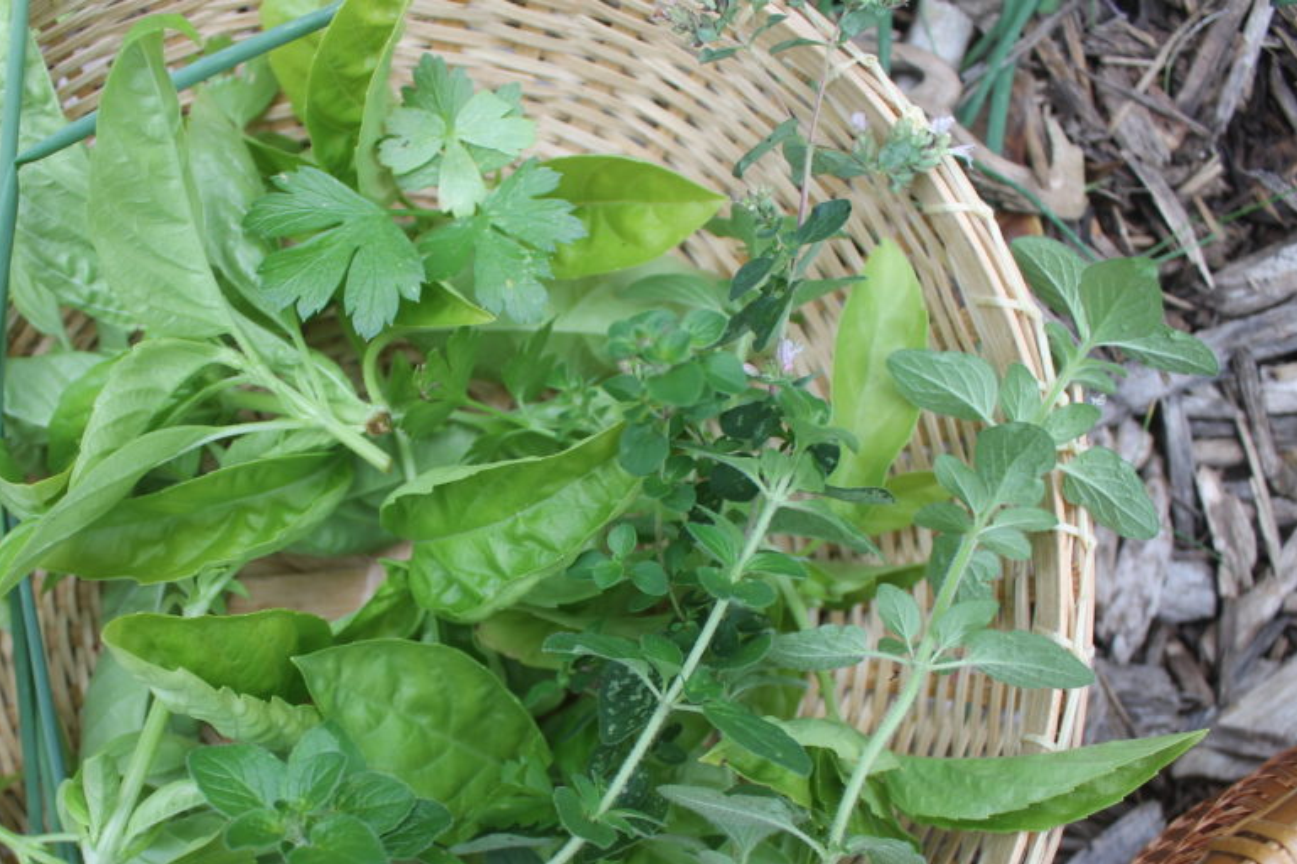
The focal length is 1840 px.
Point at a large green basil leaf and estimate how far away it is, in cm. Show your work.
Location: (1029, 785)
Edges: (894, 802), (1205, 733)
Apparent size = √((1205 − 894)² + (802 − 733)²) = 319 px
True size ≈ 6.6 cm
Depth = focal length × true size / apparent size = 1840 × 6.6 / 319 = 38.1 cm
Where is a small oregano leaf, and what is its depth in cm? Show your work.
Location: (1026, 660)
Edges: (967, 647), (1093, 677)
Apparent size = √((1093 − 967)² + (677 − 647)²) = 130 px
True size ≈ 2.6 cm
Depth = focal length × true size / apparent size = 1840 × 2.6 / 130 = 36.8 cm
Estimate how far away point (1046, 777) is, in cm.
37.4
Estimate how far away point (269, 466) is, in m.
0.406
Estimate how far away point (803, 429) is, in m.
0.367
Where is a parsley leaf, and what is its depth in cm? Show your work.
Location: (334, 250)
Edges: (262, 196), (415, 299)
Apparent size = √((415 − 262)² + (299 − 196)²) = 184 px
True size ≈ 3.9 cm
Depth = focal length × true size / apparent size = 1840 × 3.9 / 184 = 39.0 cm
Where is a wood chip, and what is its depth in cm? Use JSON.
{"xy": [1097, 863], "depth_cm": 50.2}
